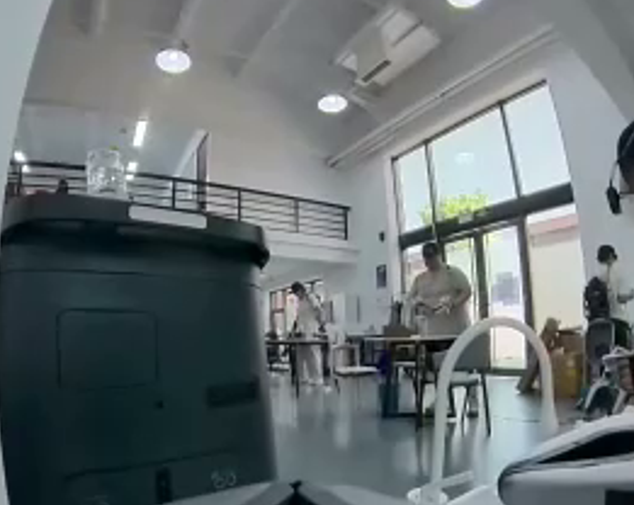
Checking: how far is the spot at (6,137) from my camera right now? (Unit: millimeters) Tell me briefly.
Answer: The distance between the lens and the spot at (6,137) is 297 millimeters.
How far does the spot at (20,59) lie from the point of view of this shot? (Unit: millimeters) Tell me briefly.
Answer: The z-distance from the camera to the spot at (20,59) is 297 millimeters.
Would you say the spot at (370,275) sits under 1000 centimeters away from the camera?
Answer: yes
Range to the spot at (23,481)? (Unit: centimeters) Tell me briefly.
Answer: From the viewpoint of this photo, the spot at (23,481) is 36.5 centimeters away.
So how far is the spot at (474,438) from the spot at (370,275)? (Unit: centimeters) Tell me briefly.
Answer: Measured in 3D, the distance from the spot at (474,438) to the spot at (370,275) is 423.4 centimeters.
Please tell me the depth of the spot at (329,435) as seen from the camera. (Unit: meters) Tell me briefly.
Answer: The spot at (329,435) appears at a camera distance of 2.555 meters.
